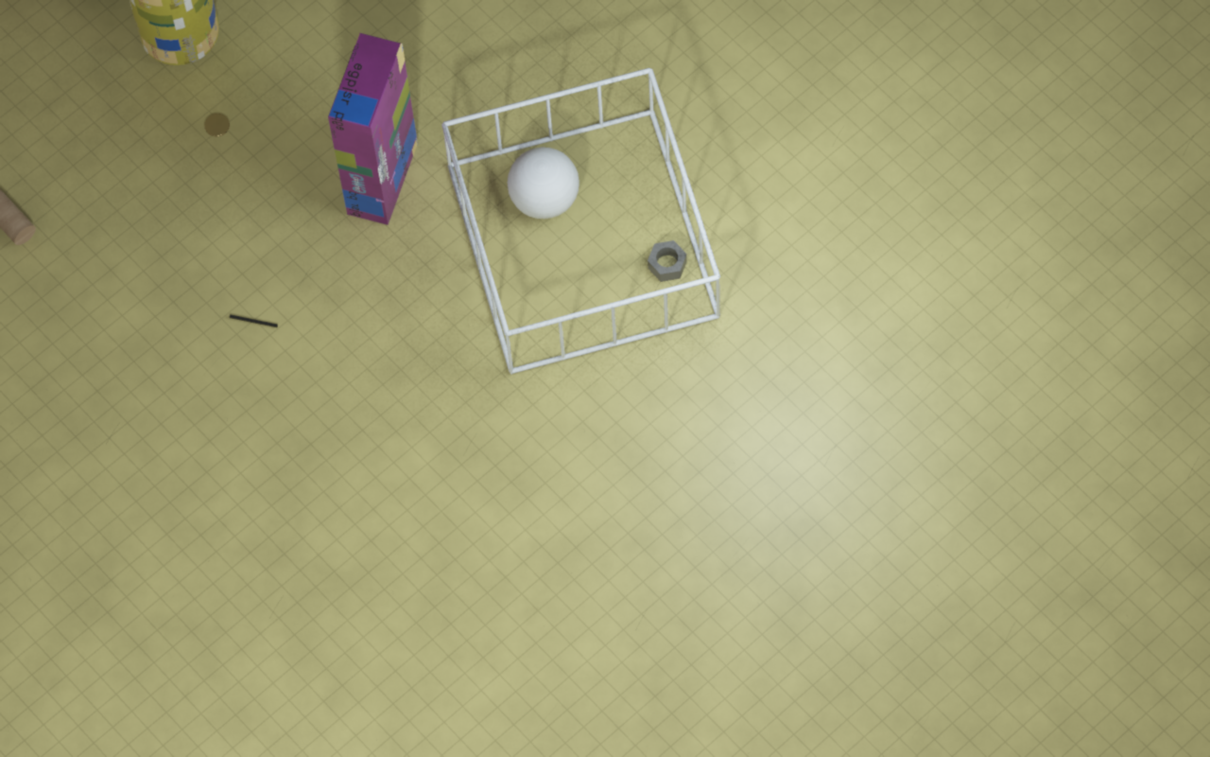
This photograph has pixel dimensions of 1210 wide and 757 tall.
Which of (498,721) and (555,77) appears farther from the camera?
(555,77)

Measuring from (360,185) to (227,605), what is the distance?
0.41m

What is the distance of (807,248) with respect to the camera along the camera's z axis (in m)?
3.68

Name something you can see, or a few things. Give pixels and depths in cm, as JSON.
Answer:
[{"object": "coin", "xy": [216, 125], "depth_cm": 375.2}, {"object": "ball", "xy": [543, 183], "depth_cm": 364.8}]

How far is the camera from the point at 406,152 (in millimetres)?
3702

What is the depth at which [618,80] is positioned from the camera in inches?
144.31

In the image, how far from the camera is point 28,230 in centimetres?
369.5

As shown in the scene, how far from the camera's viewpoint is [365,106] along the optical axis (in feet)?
11.60

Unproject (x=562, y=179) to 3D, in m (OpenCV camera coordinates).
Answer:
(-0.039, -0.184, 3.653)

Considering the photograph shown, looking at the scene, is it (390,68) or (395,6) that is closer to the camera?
(390,68)

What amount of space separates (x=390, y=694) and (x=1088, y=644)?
621 mm

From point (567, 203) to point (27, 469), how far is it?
0.55 metres

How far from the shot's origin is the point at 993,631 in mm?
3521

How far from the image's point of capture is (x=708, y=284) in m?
3.66

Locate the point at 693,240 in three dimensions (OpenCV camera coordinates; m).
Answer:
(0.082, -0.128, 3.683)

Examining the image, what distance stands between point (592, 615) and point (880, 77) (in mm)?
607

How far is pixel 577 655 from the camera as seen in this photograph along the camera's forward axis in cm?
352.3
